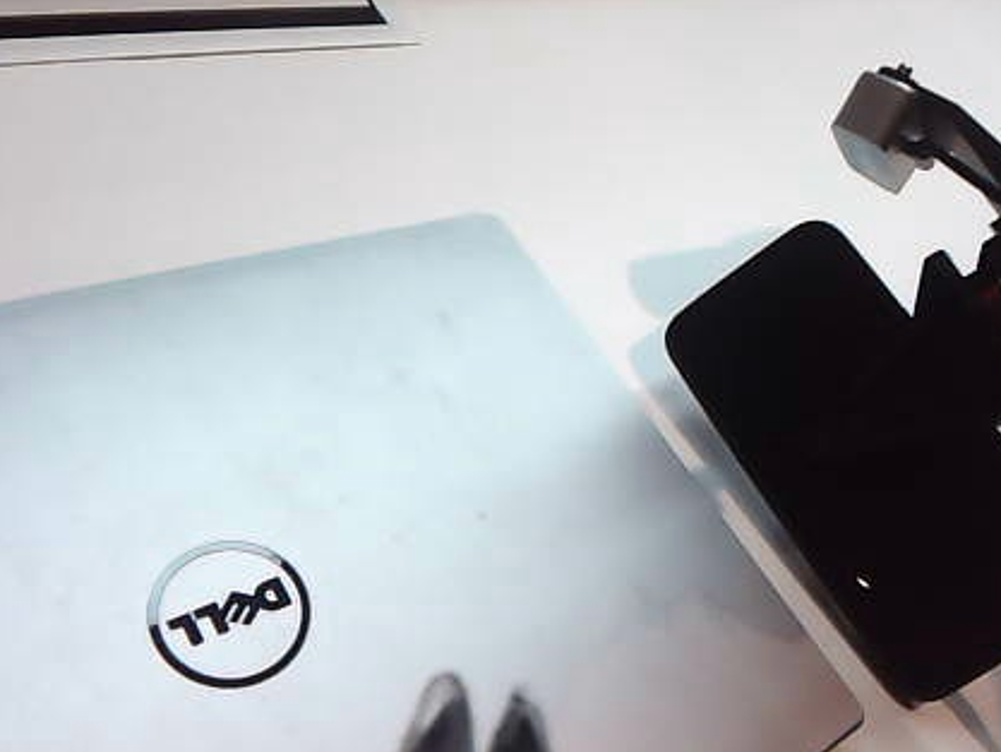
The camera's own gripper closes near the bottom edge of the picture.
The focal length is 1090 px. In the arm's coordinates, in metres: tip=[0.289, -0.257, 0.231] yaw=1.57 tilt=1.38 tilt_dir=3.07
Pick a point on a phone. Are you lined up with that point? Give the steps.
Phone: pixel (882, 455)
Spot straight below the gripper: below the image
Error right in the image: about 0.176 m
Error up in the image: about 0.210 m
Image right, in the arm's axes = (cos(yaw), sin(yaw)) = (cos(1.57), sin(1.57)) = (0.001, 1.000)
Image up, in the arm's axes = (-sin(yaw), cos(yaw)) = (-1.000, 0.001)
Move = error right * image right + error up * image up = 0.176 * (0.001, 1.000) + 0.210 * (-1.000, 0.001) = (-0.210, 0.176) m
Goal = tip + move = (0.289, -0.257) + (-0.210, 0.176) = (0.079, -0.081) m
Length of the move = sqrt((-0.210)^2 + 0.176^2) = 0.274 m
Lined up (within 0.02 m)? 0.274 >= 0.02, so no
